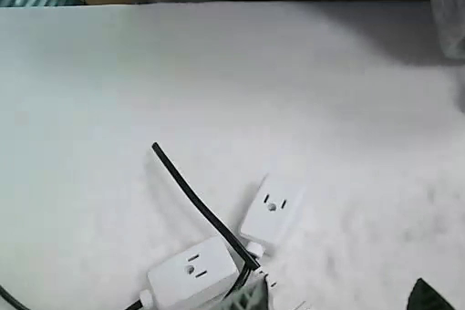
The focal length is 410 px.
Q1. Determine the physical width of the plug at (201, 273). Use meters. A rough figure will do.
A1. Around 0.03 m across.

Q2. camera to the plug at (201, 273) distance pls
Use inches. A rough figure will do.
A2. I'd estimate 9 in.

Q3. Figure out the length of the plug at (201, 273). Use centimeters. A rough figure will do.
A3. It comes to about 5 cm.

